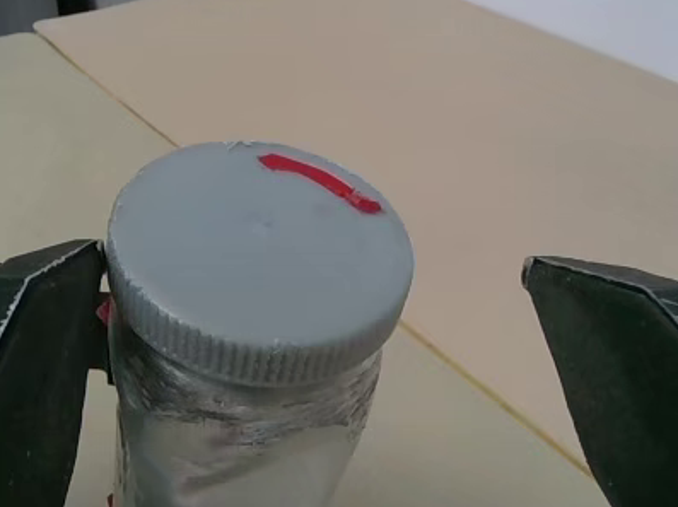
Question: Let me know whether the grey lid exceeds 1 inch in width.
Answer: yes

